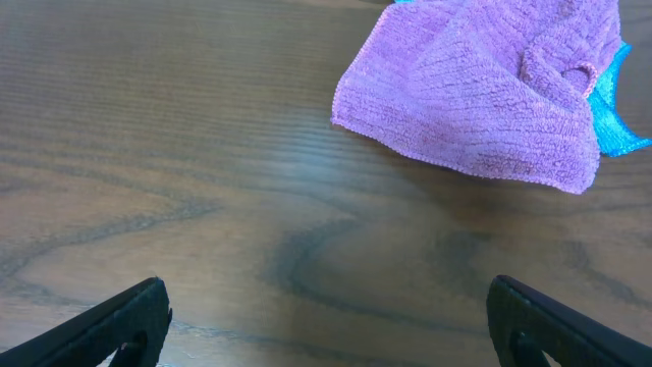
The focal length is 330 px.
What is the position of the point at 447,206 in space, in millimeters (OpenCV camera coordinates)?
(75, 15, 198)

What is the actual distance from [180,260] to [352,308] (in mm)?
93

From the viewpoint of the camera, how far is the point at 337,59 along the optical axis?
24.3 centimetres

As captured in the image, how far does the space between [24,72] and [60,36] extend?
0.037 m

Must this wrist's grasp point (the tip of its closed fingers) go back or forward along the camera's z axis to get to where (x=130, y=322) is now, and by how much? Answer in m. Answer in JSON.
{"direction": "back", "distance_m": 0.017}

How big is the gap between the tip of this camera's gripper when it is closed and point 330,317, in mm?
79

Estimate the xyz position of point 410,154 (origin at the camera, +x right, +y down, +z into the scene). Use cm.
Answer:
(5.3, -1.7, 20.3)

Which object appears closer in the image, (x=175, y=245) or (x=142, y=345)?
(x=142, y=345)

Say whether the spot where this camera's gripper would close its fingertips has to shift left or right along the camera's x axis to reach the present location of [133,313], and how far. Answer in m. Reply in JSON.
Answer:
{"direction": "left", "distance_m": 0.045}

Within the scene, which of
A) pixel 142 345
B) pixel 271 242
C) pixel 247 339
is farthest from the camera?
pixel 271 242

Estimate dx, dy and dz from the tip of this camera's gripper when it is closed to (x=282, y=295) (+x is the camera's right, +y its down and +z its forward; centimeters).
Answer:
(-2.0, 2.3, 7.5)

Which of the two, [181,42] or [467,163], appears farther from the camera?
[181,42]

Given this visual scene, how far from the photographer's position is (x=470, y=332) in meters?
0.168

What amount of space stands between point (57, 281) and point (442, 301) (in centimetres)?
19.7

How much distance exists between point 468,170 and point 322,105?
0.101 m

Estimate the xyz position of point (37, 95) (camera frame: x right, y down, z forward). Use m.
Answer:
(-0.184, -0.056, 0.210)

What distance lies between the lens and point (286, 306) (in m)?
0.167

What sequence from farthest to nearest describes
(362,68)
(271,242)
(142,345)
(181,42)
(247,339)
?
(181,42)
(362,68)
(271,242)
(247,339)
(142,345)

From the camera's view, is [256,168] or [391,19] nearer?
[256,168]

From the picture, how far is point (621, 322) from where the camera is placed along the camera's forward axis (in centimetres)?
17.6

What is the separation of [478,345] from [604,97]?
205 millimetres

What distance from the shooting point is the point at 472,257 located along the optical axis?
0.608ft

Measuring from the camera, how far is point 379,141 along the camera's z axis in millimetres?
208

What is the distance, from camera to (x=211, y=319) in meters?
0.162

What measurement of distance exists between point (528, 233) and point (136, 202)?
0.228 m

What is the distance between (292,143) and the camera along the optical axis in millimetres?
209

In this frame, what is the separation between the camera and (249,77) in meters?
0.230
